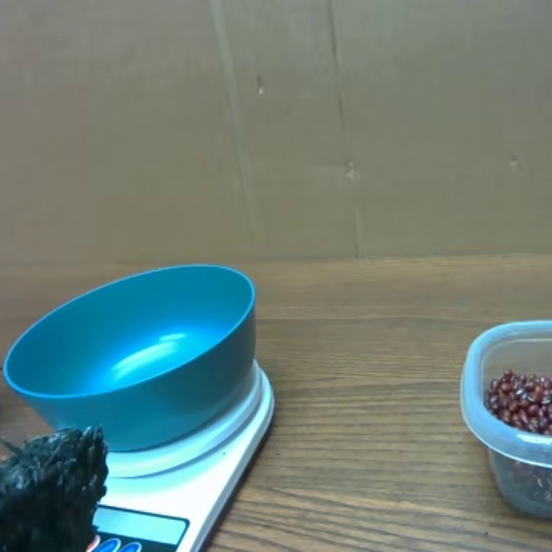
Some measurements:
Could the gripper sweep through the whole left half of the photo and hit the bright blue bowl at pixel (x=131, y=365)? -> yes
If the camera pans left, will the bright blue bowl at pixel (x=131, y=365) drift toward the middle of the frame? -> yes
